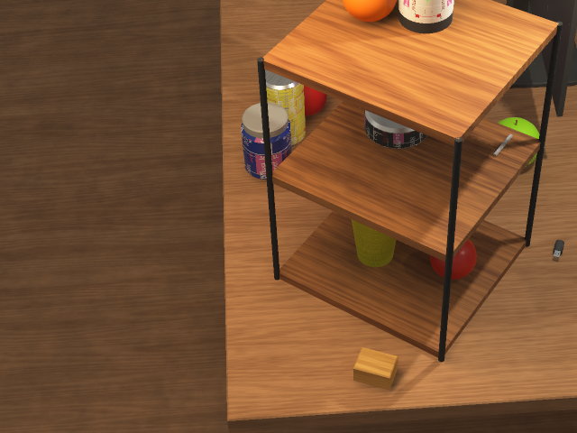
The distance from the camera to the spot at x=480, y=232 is 1.7 m.
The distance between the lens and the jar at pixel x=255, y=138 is 1.7 m.
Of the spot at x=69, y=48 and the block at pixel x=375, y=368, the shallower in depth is the block at pixel x=375, y=368.
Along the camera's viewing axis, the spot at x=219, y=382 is 2.3 m out.
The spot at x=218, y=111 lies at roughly 2.9 m from the camera.
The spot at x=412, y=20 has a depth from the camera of 1.4 m.
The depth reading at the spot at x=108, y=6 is 3.2 m.
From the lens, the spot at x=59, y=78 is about 3.0 m away.
